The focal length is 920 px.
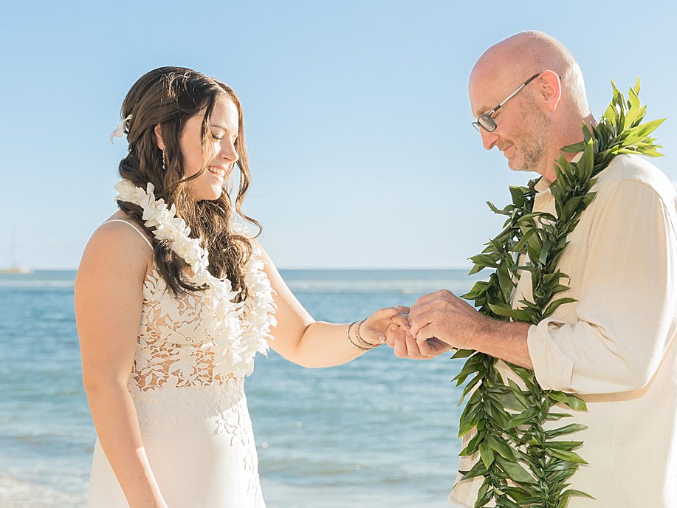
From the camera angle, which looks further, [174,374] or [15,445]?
[15,445]

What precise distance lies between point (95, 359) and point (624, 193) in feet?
5.16

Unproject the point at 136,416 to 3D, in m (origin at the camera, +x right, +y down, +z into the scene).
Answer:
(-0.61, 0.49, 2.78)

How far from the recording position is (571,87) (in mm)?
2784

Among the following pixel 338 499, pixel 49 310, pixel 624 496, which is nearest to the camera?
pixel 624 496

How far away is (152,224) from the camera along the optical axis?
292cm

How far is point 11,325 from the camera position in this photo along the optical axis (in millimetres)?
33951

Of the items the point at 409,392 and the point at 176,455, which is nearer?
the point at 176,455

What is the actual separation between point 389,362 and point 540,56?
19989 mm

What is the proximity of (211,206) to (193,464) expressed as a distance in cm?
94

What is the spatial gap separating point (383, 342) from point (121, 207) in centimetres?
118

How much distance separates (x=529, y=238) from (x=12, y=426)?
1259cm

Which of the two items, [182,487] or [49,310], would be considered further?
[49,310]

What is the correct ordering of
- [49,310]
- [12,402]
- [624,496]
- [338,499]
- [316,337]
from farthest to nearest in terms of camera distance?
[49,310] > [12,402] > [338,499] > [316,337] > [624,496]

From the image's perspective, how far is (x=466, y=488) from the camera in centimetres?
281

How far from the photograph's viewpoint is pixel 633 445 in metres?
2.52

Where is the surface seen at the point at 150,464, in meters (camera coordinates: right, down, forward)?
(-0.57, 0.64, 2.81)

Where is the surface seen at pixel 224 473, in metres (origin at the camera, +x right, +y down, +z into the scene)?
(-0.36, 0.69, 2.88)

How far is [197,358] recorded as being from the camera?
9.60 ft

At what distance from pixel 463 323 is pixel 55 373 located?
1900cm

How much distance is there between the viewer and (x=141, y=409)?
2.85m

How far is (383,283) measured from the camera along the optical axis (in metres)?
77.2

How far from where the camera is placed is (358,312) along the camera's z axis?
143 ft
